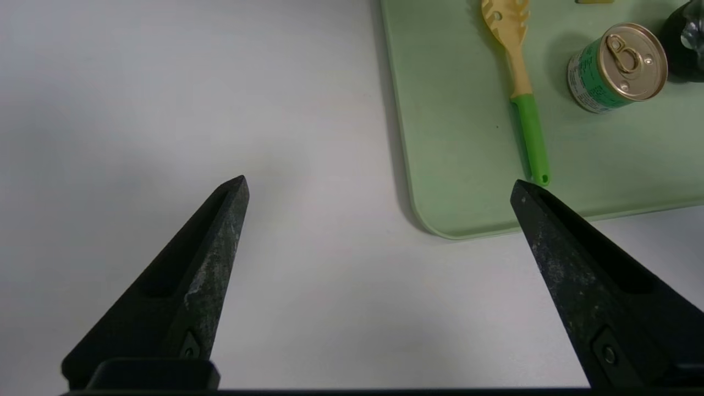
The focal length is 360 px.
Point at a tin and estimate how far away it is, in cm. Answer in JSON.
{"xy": [617, 70], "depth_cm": 28.0}
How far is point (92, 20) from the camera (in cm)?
24.1
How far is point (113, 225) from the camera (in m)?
0.228
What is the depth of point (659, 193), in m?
0.315
